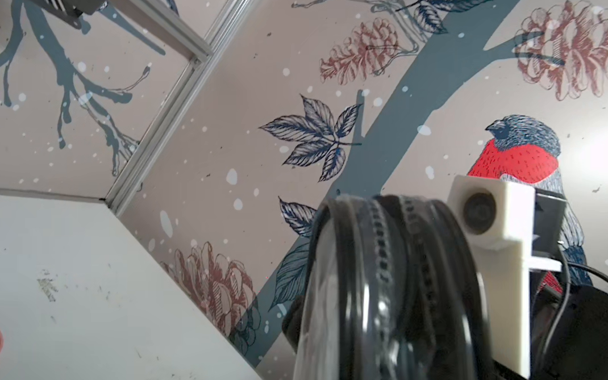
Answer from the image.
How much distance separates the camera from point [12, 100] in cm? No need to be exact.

About 61 cm

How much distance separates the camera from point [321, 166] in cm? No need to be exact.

About 81 cm

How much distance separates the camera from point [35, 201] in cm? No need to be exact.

About 68 cm

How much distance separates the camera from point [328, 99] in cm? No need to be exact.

About 81 cm

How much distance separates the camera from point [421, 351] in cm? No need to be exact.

About 8 cm

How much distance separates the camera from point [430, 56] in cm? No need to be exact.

About 76 cm

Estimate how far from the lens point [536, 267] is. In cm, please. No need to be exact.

About 19 cm

